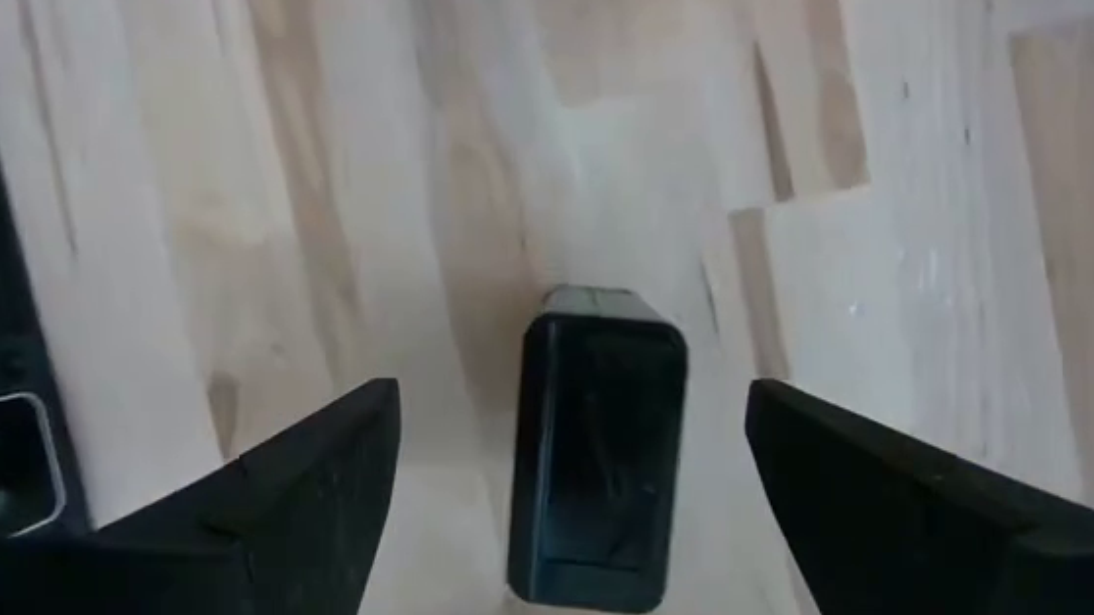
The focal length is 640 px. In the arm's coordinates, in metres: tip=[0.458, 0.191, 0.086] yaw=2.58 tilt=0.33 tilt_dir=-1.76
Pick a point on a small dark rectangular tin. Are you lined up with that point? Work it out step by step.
Small dark rectangular tin: pixel (598, 445)
Where the gripper would land: (582, 394)
Offset right in the image ≈ 0.003 m
Offset up in the image ≈ -0.010 m
Image right, in the arm's axes = (cos(yaw), sin(yaw)) = (cos(2.58), sin(2.58)) = (-0.846, 0.533)
Image up, in the arm's axes = (-sin(yaw), cos(yaw)) = (-0.533, -0.846)
Move = offset right × image right + offset up × image up = 0.003 × (-0.846, 0.533) + (-0.010) × (-0.533, -0.846) = (0.003, 0.010) m
New position = tip + move = (0.458, 0.191) + (0.003, 0.010) = (0.461, 0.201) m
Distance to move = √(0.003² + 0.010²) = 0.010 m
Lined up (within 0.02 m)? 0.010 < 0.02, so yes
